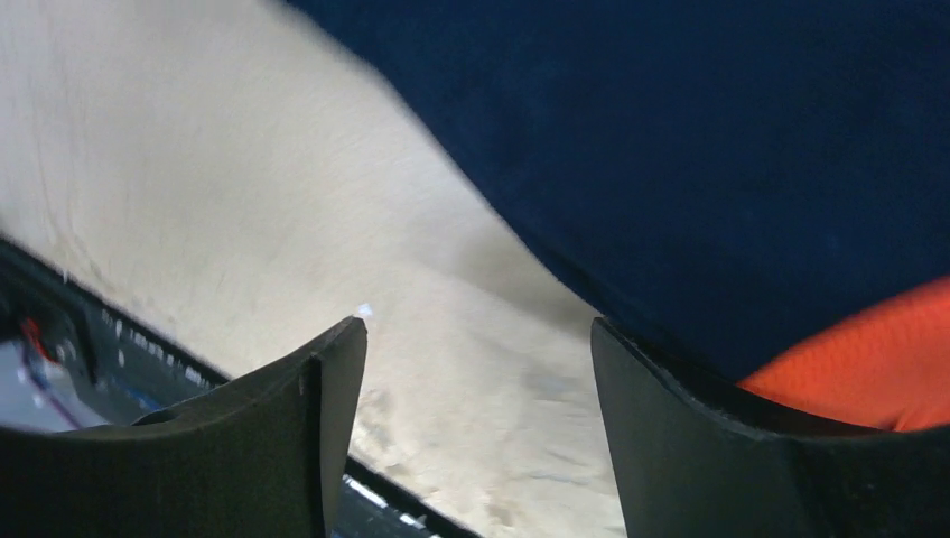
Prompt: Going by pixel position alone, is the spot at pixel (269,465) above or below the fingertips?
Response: The spot at pixel (269,465) appears below the fingertips in the picture.

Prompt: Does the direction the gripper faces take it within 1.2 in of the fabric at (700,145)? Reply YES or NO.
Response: NO

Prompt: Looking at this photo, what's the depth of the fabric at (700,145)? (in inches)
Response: I'd estimate 4.8 in.

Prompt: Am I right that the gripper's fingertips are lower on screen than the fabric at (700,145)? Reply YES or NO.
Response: YES.

